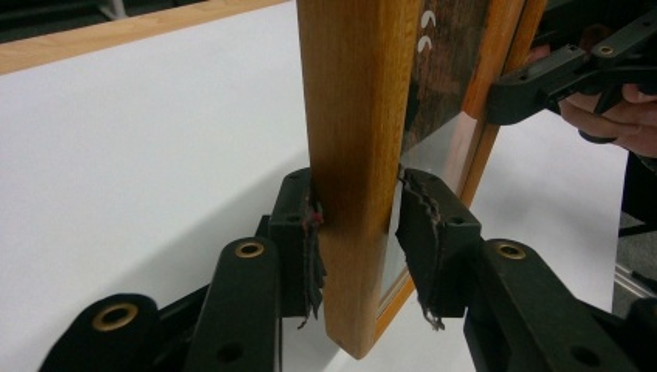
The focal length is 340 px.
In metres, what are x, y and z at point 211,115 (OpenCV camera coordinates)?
(-0.107, -0.065, 0.306)

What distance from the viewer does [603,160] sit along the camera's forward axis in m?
0.389

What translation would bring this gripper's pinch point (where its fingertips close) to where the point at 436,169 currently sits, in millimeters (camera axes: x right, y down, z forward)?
(32, -14, 16)

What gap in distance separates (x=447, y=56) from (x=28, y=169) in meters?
0.279

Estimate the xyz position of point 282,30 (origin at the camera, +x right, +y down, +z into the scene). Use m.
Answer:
(-0.061, -0.209, 0.449)

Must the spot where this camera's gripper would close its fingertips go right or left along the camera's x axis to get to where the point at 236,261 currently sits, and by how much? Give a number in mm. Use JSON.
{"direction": "left", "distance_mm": 28}

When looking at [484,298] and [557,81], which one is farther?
[557,81]

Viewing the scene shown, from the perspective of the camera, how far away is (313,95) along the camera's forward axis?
79mm

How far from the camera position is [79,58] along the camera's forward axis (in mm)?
326

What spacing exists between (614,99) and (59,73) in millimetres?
420

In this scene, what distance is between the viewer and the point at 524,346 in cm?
5.2

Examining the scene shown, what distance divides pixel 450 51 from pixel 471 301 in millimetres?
66

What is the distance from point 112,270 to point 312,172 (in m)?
0.170

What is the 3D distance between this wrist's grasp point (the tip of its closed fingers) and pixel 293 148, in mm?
194

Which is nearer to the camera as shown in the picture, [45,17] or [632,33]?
[632,33]

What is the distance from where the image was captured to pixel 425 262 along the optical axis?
82mm

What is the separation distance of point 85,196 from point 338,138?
0.222 meters

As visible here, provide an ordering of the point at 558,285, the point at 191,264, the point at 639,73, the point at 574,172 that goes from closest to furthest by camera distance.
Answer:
1. the point at 558,285
2. the point at 639,73
3. the point at 191,264
4. the point at 574,172

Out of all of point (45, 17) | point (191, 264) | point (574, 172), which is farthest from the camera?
point (45, 17)

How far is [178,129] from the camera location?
28.6 centimetres

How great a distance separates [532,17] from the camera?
0.136 meters

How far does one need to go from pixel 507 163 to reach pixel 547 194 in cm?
4.8

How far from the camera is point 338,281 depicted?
0.355 feet

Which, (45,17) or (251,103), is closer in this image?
(251,103)

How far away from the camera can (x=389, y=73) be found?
0.220 ft

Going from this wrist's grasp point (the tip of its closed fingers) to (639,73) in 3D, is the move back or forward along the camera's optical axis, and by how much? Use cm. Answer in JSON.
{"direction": "forward", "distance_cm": 2.5}

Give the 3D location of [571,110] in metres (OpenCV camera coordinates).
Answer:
(0.154, -0.048, 0.212)
